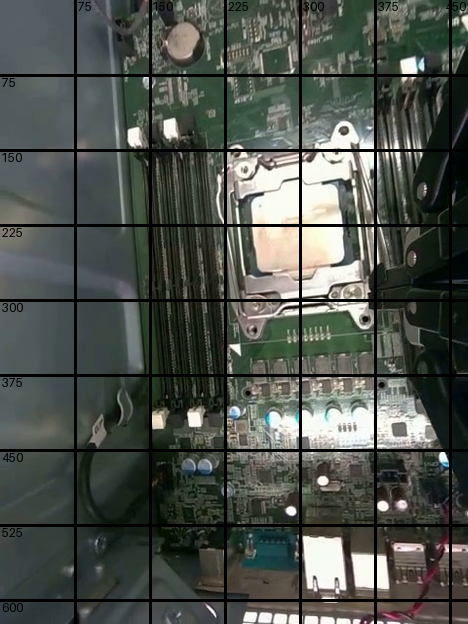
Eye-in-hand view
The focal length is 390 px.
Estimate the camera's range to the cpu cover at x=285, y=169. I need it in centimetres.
Around 19.3 centimeters

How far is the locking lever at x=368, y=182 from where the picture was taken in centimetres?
Around 18.7 centimeters

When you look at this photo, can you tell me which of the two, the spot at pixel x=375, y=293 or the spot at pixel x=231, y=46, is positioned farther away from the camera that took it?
The spot at pixel x=231, y=46

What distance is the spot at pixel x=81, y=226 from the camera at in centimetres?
Around 17.6 centimeters

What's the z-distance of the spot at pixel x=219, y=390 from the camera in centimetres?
Around 20.1 centimeters

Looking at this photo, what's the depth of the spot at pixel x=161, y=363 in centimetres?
Around 20.9 centimeters

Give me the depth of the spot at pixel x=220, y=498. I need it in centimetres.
Around 20.3 centimeters

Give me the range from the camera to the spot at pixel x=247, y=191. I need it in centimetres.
Around 19.7 centimeters

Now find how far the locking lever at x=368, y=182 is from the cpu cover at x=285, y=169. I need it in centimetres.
Around 4.1 centimeters

